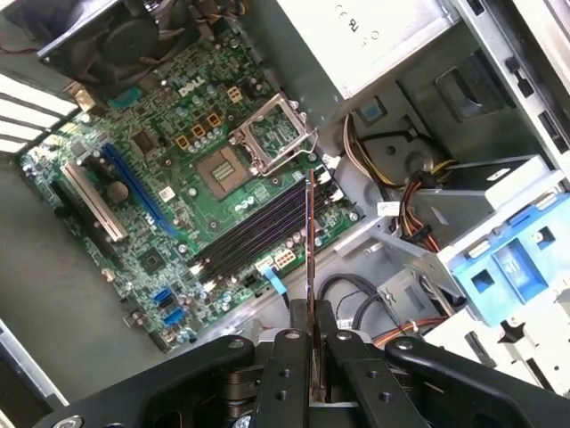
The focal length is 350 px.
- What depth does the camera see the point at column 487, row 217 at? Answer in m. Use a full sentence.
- The camera is separated from the point at column 487, row 217 by 0.209m.
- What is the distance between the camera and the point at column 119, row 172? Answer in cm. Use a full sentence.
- The estimated depth of the point at column 119, row 172 from the camera is 33.6cm.
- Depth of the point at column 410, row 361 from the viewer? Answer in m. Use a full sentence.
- The camera sees the point at column 410, row 361 at a depth of 0.104m.
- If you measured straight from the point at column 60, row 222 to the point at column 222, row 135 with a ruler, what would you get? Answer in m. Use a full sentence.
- The distance separating the point at column 60, row 222 and the point at column 222, row 135 is roughly 0.182m.
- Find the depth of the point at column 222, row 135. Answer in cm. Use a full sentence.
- The depth of the point at column 222, row 135 is 34.2cm.
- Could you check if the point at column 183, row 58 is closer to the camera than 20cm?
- No.
